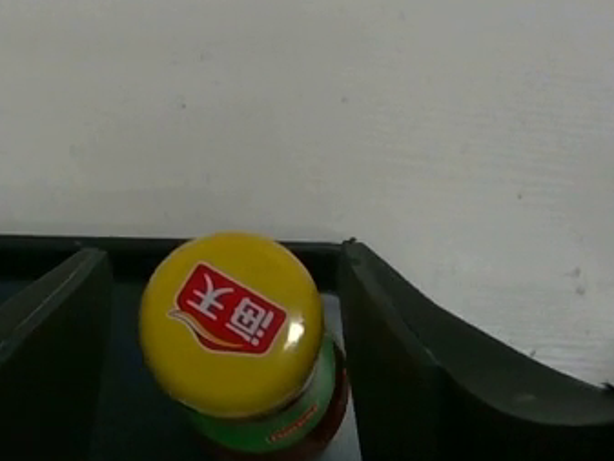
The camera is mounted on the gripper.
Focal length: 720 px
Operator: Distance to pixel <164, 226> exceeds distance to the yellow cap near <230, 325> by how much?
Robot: approx. 20.6 cm
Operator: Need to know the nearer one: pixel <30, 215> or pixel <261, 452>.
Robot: pixel <261, 452>
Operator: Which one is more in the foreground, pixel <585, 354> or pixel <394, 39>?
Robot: pixel <585, 354>
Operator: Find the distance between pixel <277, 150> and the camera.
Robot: approx. 34.4 cm
